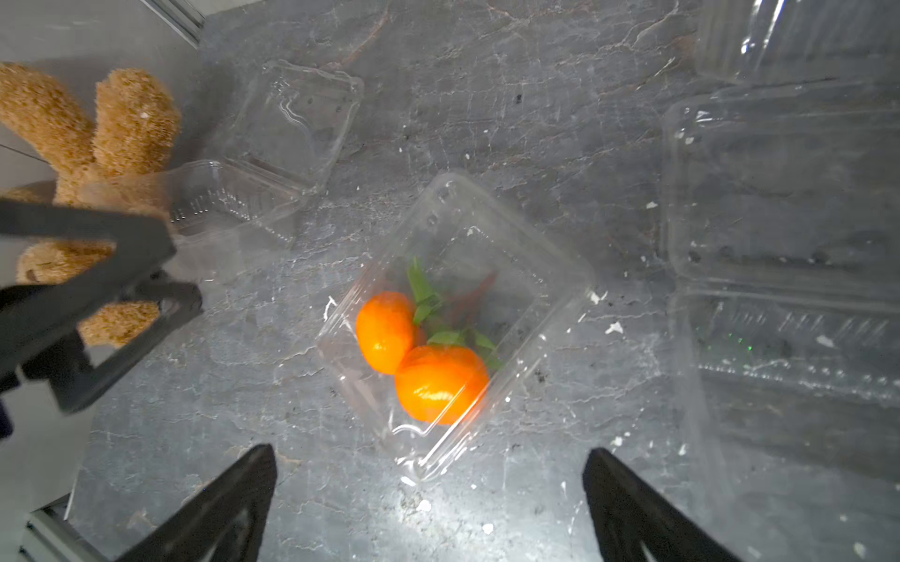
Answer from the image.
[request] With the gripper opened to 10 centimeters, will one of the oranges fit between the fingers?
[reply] yes
